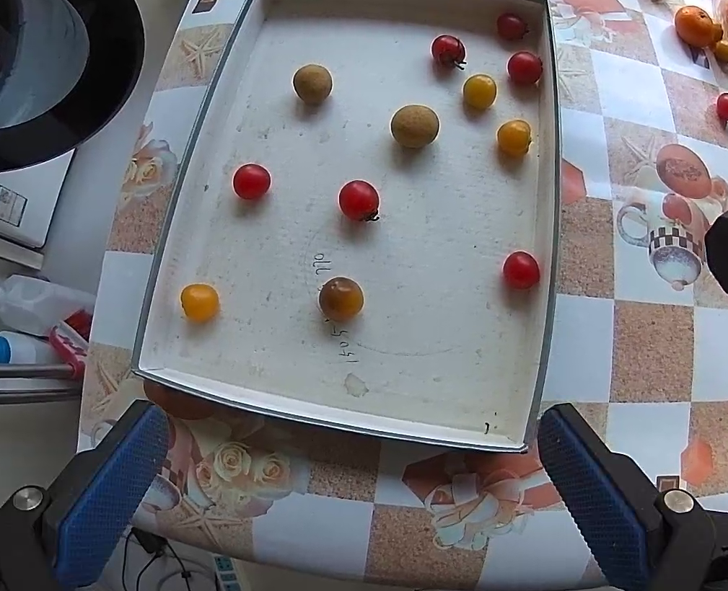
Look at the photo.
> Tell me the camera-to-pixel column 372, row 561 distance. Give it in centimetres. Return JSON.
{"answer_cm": 21.9}
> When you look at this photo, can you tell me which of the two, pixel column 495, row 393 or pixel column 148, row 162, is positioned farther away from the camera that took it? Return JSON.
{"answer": "pixel column 148, row 162"}
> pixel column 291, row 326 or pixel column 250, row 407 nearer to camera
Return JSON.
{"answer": "pixel column 250, row 407"}
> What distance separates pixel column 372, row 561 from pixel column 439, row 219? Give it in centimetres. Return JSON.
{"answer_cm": 19.9}
